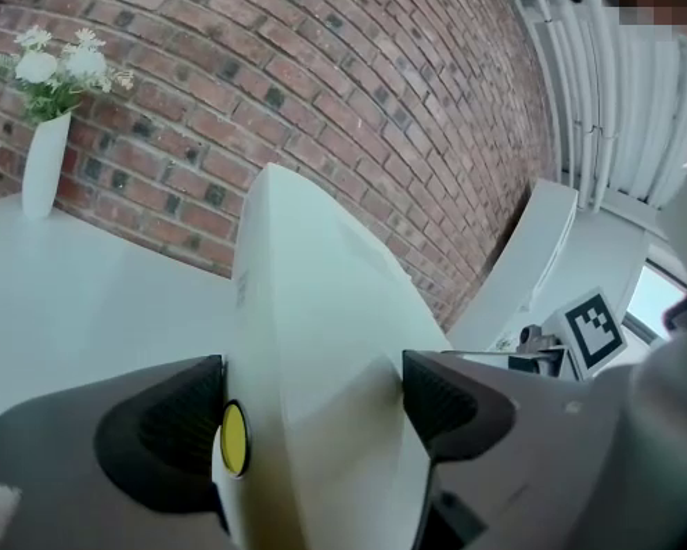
Input: Less than 21 cm from the camera: is that where the spot at x=180, y=306 is? Format: JSON
Output: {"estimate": false}
Input: Say how far the spot at x=180, y=306 is from the spot at x=190, y=342. In centimetres, please. A rough figure will do. Format: JSON
Output: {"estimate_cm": 8}
Input: distance from camera to the spot at x=323, y=119? In centimetres, please. A rough figure will do. Format: JSON
Output: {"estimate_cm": 38}
Input: How far is the spot at x=190, y=342 from me, looking through this camera? In centimetres, please. A rough figure will do. Format: JSON
Output: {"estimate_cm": 26}
Input: Distance from camera to the spot at x=154, y=290: does it exceed 20 cm? Format: JSON
Output: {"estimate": true}
Input: What's the distance between the spot at x=320, y=103 and the spot at x=195, y=414? In centimetres, please. A rough figure will do. Format: JSON
Output: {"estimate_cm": 52}
Input: What's the camera-distance offset of the spot at x=374, y=165 beyond the spot at x=320, y=103? In centimetres, please. A rough figure will do. Format: JSON
Output: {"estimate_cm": 14}
